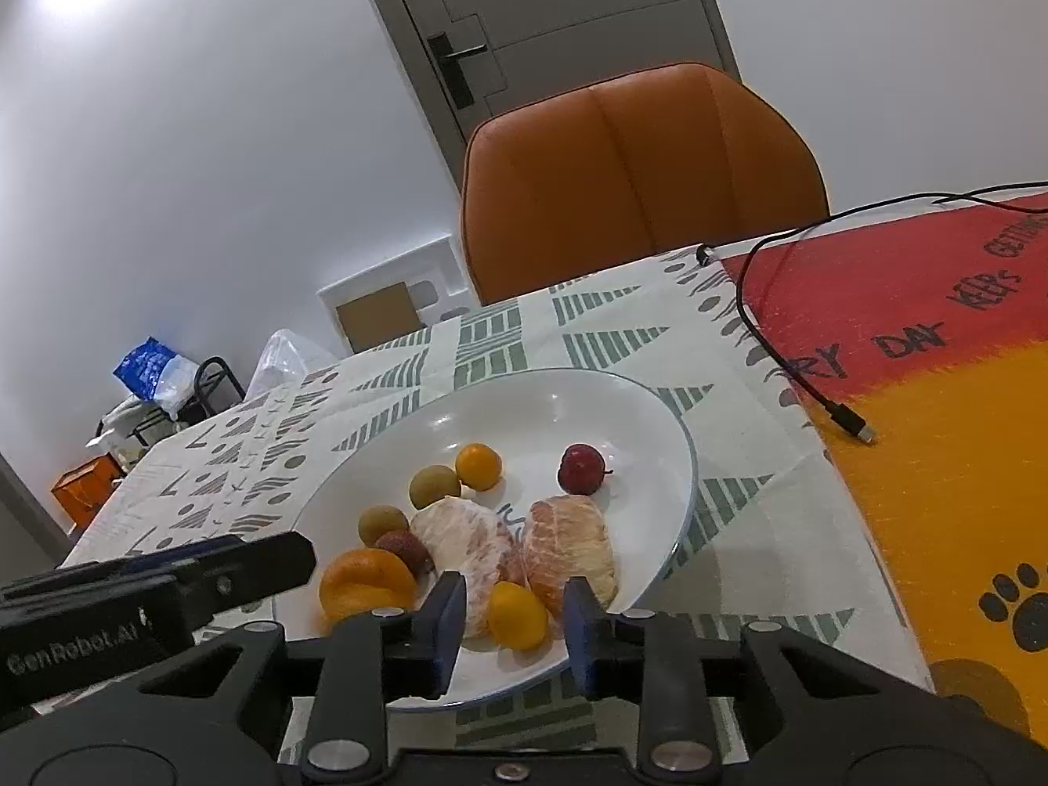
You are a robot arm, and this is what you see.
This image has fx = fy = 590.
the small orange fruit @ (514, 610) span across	2 cm
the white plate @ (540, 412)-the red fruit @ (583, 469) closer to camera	the red fruit
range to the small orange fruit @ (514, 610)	22 cm
